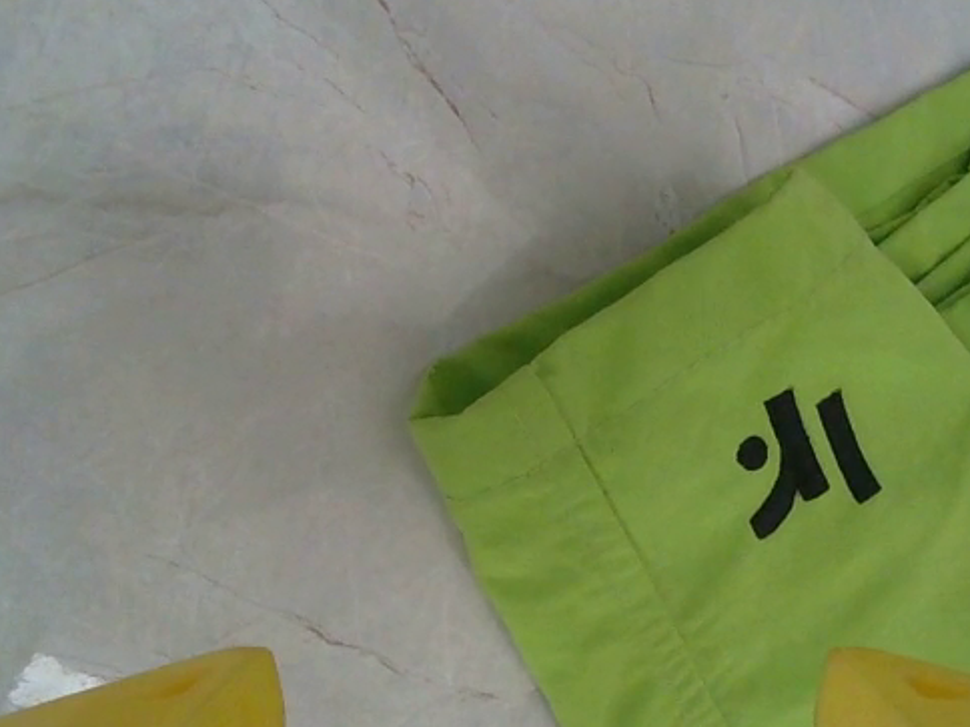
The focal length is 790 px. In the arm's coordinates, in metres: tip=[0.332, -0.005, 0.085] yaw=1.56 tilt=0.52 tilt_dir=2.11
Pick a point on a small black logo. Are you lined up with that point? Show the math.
Small black logo: at (806, 457)
Spot straight below the gripper: (396, 517)
Error right in the picture ≈ 0.086 m
Error up in the picture ≈ 0.005 m
Picture right, in the arm's axes = (cos(yaw), sin(yaw)) = (cos(1.56), sin(1.56)) = (0.011, 1.000)
Picture up, in the arm's axes = (-sin(yaw), cos(yaw)) = (-1.000, 0.011)
Move = error right × picture right + error up × picture up = 0.086 × (0.011, 1.000) + 0.005 × (-1.000, 0.011) = (-0.004, 0.086) m
Target = tip + move = (0.332, -0.005) + (-0.004, 0.086) = (0.328, 0.081) m
Length of the move = √((-0.004)² + 0.086²) = 0.086 m
Lined up (within 0.02 m)? 0.086 ≥ 0.02, so no
